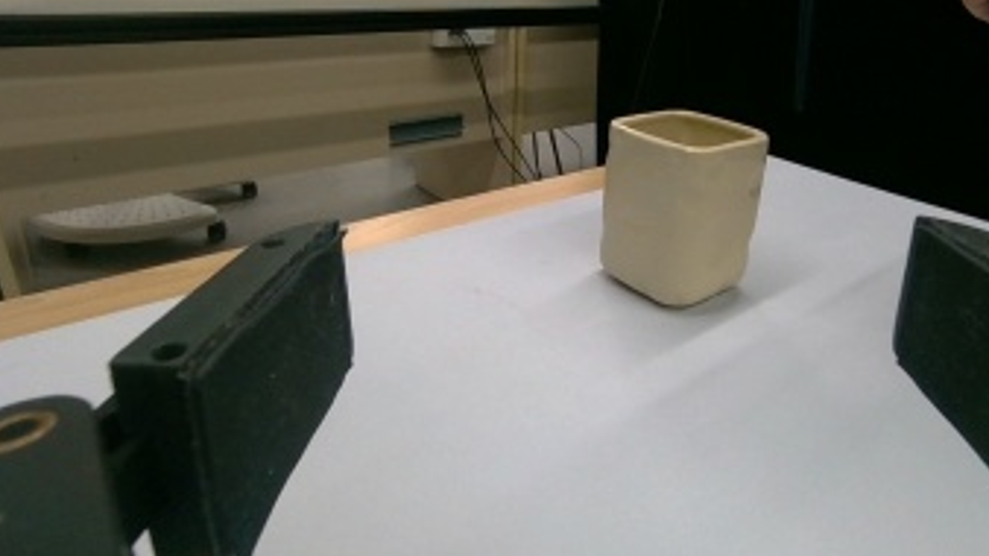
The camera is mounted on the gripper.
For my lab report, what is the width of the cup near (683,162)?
About 9.4 centimeters

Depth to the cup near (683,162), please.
About 36.3 centimeters

